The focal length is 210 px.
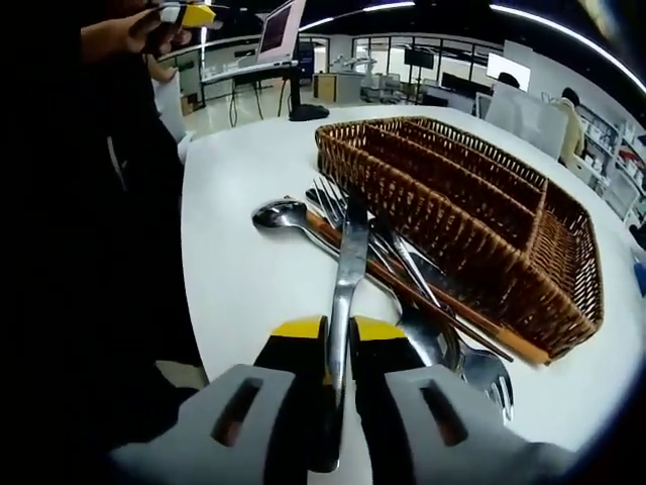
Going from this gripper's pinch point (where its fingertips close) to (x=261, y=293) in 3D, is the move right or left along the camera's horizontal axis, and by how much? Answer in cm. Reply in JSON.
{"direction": "left", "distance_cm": 6.1}

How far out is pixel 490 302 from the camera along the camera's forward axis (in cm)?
11.7

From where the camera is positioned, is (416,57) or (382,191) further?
(416,57)

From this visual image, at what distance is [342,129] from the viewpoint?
0.27 m

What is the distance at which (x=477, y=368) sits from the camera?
0.283 ft

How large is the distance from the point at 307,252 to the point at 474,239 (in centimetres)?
12.3

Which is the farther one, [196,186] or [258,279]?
[196,186]

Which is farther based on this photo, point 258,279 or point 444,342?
point 258,279

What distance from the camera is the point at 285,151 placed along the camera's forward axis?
316 mm

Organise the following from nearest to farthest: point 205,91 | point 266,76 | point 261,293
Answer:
point 261,293, point 266,76, point 205,91

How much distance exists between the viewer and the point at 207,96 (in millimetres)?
4558

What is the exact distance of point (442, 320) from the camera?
113 millimetres

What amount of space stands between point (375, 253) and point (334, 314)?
0.06 meters

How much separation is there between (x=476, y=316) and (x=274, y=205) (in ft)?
0.64

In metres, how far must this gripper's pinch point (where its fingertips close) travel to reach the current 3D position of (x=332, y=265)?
0.04

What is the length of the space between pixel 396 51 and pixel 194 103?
235.73 inches

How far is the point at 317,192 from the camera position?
0.22 meters

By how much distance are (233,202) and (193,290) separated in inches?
4.41

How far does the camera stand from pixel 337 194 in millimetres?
224

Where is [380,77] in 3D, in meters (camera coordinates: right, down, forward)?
(1.167, -3.853, 4.502)

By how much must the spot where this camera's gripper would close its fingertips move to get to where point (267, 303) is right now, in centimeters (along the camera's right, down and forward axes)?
(-5.6, -0.4, 0.2)

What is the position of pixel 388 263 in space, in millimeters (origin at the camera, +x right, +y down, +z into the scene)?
(38, 27, 150)

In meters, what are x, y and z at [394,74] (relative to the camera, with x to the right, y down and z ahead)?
(1.577, -4.039, 4.509)

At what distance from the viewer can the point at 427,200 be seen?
0.15m

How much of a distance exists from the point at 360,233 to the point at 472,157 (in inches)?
8.27

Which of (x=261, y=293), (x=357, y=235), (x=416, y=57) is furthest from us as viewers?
(x=416, y=57)

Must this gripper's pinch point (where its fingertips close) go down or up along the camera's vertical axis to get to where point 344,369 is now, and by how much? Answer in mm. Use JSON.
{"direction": "down", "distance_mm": 21}
